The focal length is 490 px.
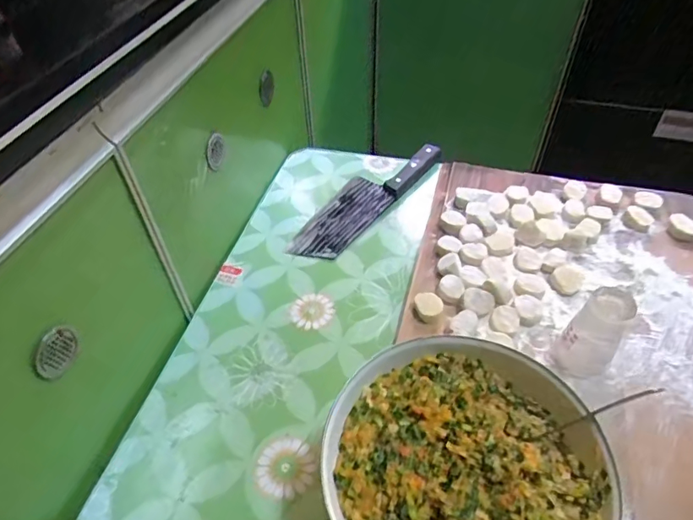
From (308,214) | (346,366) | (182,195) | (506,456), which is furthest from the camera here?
(182,195)

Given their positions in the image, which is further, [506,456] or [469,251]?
[469,251]

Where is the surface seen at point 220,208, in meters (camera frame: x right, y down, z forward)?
(-0.239, -0.097, 0.932)

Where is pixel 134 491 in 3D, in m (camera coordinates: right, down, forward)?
(-0.189, 0.208, 0.438)

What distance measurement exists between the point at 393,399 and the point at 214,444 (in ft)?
0.618

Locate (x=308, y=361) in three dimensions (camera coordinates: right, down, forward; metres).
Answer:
(-0.040, 0.108, 0.520)

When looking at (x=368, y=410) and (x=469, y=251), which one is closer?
(x=368, y=410)

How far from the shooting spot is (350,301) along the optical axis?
1.876 ft

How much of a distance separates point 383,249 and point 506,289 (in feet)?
0.543

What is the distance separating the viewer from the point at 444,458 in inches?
13.95

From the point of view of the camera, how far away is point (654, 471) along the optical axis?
0.416m

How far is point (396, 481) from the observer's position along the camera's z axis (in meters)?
0.341

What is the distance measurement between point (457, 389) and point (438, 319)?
135 millimetres

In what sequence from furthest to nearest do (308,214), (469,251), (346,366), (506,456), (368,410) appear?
1. (308,214)
2. (469,251)
3. (346,366)
4. (368,410)
5. (506,456)

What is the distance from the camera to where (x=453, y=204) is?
0.647 metres

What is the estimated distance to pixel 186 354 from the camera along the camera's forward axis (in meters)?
0.530

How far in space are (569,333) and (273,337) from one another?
0.996ft

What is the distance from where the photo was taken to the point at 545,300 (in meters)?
0.531

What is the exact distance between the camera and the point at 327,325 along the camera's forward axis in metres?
0.549

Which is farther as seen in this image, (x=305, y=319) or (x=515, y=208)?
(x=515, y=208)

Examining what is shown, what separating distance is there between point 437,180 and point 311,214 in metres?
0.203

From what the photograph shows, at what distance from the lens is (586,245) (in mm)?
584

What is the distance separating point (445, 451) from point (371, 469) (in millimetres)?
56
